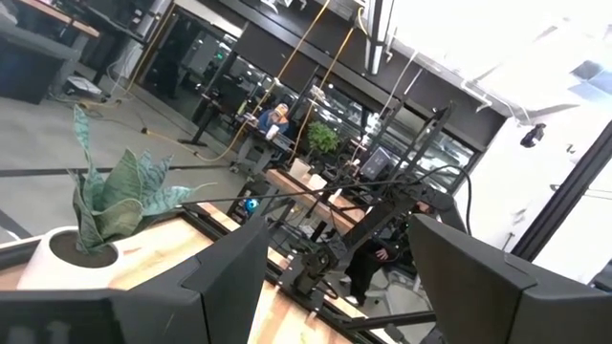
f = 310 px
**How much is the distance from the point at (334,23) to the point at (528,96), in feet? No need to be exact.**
9 feet

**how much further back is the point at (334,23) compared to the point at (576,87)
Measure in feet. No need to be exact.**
5 feet

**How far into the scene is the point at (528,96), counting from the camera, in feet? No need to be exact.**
13 feet

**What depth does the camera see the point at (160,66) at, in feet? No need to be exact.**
15 feet

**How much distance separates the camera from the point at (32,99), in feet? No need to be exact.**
9 feet

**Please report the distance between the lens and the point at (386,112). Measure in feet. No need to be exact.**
15 feet

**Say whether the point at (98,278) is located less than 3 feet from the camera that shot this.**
Yep

